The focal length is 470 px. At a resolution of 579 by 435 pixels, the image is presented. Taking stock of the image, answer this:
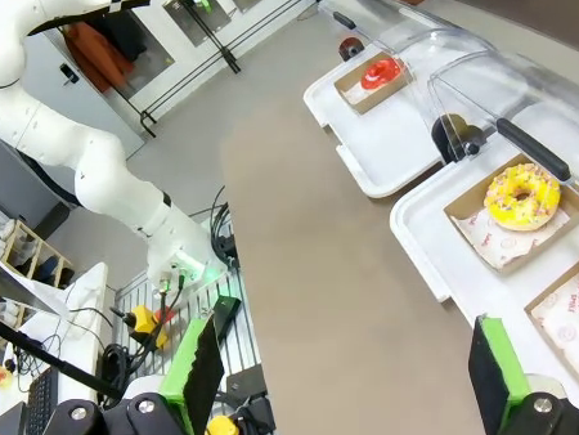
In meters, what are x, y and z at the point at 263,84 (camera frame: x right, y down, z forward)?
(-0.207, -1.007, 3.431)

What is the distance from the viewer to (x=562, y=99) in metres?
0.56

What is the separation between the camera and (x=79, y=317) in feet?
3.63

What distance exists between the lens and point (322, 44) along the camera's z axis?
3330mm

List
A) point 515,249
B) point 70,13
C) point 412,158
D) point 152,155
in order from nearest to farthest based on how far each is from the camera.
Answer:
1. point 515,249
2. point 412,158
3. point 70,13
4. point 152,155

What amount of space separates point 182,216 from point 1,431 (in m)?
0.75

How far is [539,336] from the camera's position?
1.384 feet

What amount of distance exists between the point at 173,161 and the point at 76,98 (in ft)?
4.11

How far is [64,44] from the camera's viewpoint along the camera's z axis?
3.63 meters

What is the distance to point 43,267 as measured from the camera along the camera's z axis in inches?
128.24

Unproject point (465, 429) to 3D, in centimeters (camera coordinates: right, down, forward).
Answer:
(17.6, 22.0, 42.1)

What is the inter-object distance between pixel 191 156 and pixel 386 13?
108.36 inches

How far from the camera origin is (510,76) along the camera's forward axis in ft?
2.14

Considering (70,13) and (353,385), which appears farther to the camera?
(70,13)

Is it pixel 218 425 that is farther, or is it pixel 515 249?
pixel 218 425

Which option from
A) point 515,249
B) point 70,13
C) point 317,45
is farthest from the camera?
point 317,45

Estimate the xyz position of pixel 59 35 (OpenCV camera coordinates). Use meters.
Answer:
(-2.081, -1.587, 3.594)

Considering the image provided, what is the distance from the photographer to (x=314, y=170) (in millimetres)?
861

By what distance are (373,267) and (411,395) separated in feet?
0.65

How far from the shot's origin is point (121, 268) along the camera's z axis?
2822 mm

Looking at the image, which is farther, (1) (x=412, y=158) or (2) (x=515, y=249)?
(1) (x=412, y=158)

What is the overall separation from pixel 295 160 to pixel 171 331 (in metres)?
0.48

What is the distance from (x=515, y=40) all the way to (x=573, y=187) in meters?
2.10
